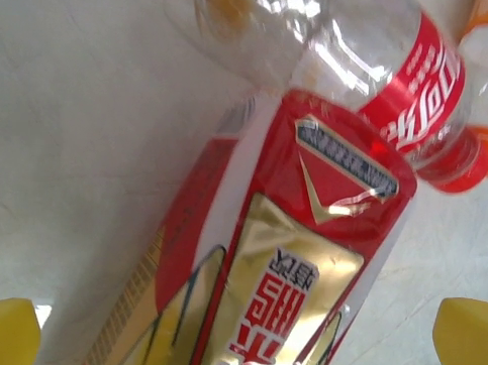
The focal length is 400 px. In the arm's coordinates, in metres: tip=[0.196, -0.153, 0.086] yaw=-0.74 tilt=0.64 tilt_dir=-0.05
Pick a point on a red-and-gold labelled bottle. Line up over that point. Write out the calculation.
Red-and-gold labelled bottle: pixel (269, 299)
Going straight down, the gripper lands at: (212, 302)
Offset right in the image ~ 0.015 m
Offset up in the image ~ -0.001 m
Image right, in the arm's axes = (cos(yaw), sin(yaw)) = (cos(-0.74), sin(-0.74)) = (0.738, -0.674)
Image up, in the arm's axes = (-sin(yaw), cos(yaw)) = (0.674, 0.738)
Move = offset right * image right + offset up * image up = 0.015 * (0.738, -0.674) + (-0.001) * (0.674, 0.738) = (0.010, -0.011) m
Goal = tip + move = (0.196, -0.153) + (0.010, -0.011) = (0.206, -0.164) m
Distance to move = sqrt(0.010**2 + (-0.011)**2) = 0.015 m
Lined up before the move (within 0.02 m)? 0.015 < 0.02, so yes
